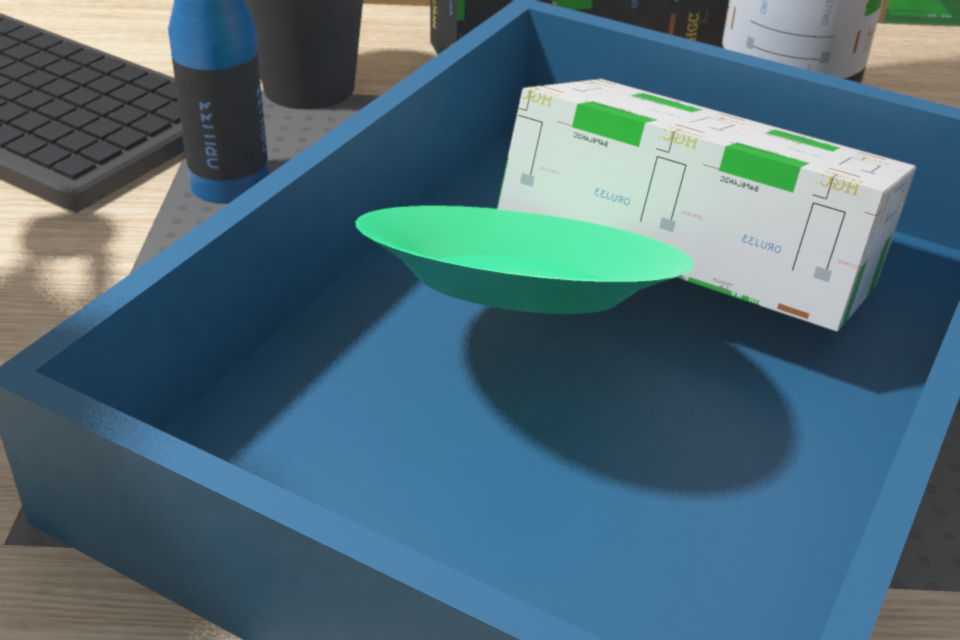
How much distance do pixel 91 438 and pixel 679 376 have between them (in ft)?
0.86

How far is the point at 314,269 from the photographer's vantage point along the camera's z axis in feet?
1.84

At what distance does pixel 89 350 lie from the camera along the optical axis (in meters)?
0.44

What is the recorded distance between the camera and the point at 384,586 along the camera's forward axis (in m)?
0.35

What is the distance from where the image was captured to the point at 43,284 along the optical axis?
0.58 m

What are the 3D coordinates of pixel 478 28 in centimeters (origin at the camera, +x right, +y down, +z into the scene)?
(-0.1, -16.2, 65.2)

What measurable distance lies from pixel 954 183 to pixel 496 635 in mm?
393

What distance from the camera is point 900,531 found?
36.9cm

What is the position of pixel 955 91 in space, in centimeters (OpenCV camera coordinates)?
(31.4, -15.1, 77.5)

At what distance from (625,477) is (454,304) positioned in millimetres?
135

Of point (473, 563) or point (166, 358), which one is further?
point (166, 358)

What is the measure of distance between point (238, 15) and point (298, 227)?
5.00 inches

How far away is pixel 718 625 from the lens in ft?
1.40

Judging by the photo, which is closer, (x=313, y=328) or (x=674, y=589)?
(x=674, y=589)

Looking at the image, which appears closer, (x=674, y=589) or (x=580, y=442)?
(x=674, y=589)

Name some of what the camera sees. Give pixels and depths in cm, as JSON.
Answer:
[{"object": "plate", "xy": [524, 254], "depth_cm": 53.3}]

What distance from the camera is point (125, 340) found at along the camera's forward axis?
455 millimetres

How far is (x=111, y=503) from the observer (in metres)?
0.41
